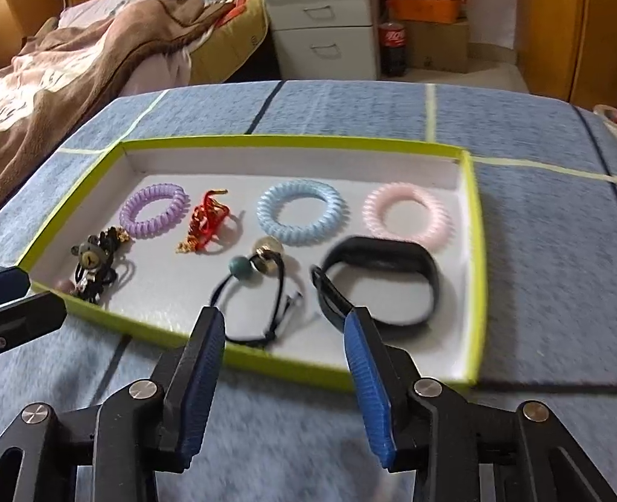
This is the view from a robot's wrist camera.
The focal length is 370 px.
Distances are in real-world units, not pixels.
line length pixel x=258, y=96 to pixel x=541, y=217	28 centimetres.
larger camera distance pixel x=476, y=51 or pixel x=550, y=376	Pixel x=476, y=51.
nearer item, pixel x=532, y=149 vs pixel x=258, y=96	Pixel x=532, y=149.
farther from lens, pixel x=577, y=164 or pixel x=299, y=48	Pixel x=299, y=48.
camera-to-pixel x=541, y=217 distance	21 centimetres.
